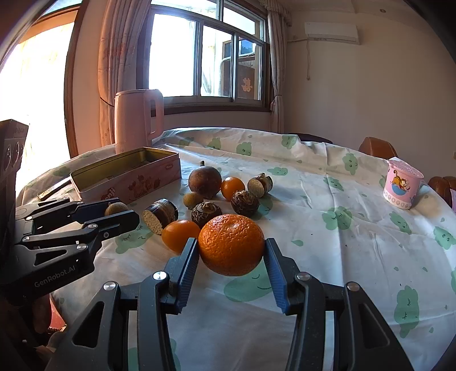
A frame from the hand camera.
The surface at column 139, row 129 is 7 centimetres above the table.
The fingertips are 4 centimetres off the table.
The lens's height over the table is 13 centimetres.
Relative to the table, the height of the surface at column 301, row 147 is 4 centimetres.
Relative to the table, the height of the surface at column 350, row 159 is 4 centimetres.
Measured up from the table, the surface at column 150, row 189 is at 0 centimetres.
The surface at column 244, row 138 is 4 centimetres above the table.
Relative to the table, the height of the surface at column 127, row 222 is 5 centimetres.
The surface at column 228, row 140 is 3 centimetres above the table.
